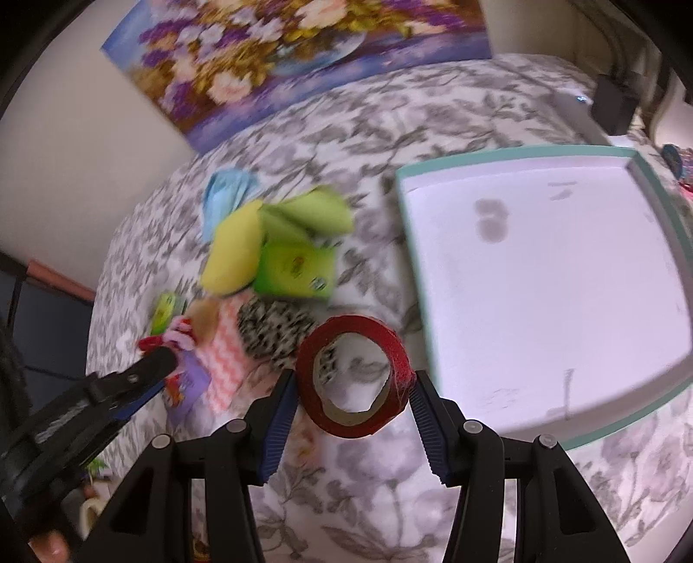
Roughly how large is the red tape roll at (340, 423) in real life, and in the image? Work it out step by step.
Real span ≈ 5.2 cm
Edge pixels: (315, 328), (389, 420)
Span in the image = √((389 − 315)² + (420 − 328)²) = 118 px
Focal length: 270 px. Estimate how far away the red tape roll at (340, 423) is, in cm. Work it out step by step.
Distance = focal length × real span ÷ span in the image = 270 × 5.2 ÷ 118 = 11.9 cm
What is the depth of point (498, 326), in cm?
16.7
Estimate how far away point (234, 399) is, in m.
0.213
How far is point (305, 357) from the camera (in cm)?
11.4
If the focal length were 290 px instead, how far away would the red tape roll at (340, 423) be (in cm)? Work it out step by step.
Distance = focal length × real span ÷ span in the image = 290 × 5.2 ÷ 118 = 12.8 cm
